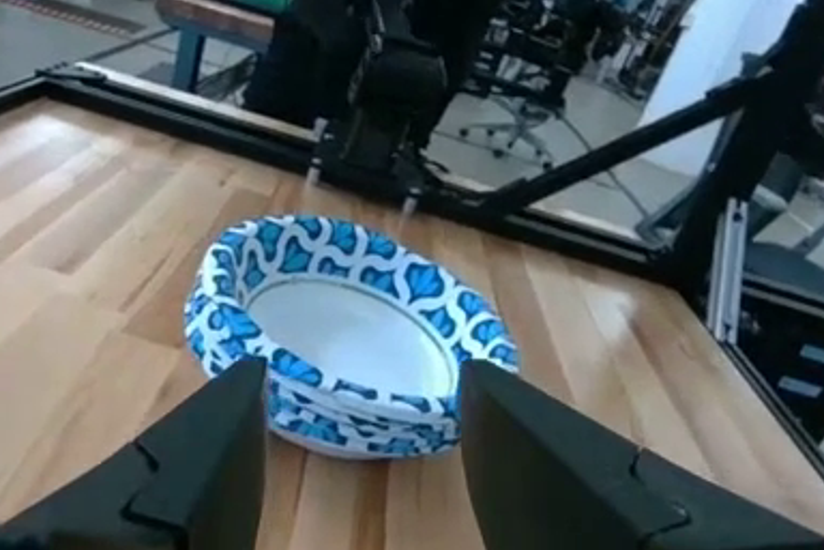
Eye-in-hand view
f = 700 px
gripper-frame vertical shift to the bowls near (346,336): down 5 in
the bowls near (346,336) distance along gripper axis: 12 in
